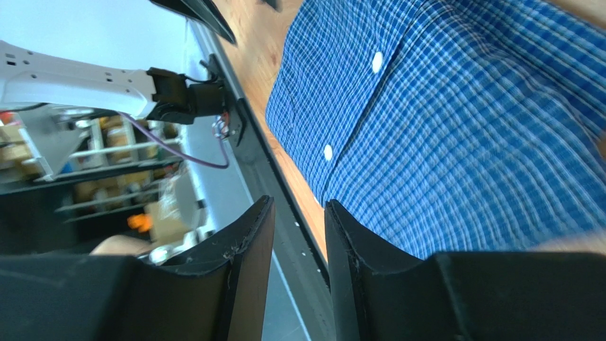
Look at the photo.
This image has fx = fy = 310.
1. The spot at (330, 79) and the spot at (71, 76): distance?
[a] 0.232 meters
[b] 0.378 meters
b
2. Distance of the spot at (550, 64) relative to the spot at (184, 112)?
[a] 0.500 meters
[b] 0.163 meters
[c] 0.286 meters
a
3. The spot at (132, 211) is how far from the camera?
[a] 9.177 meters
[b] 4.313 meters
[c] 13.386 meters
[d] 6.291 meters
b
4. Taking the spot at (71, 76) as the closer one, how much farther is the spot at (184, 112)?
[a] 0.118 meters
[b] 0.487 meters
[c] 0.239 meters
a
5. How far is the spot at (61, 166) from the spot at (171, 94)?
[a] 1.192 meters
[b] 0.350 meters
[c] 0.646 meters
c
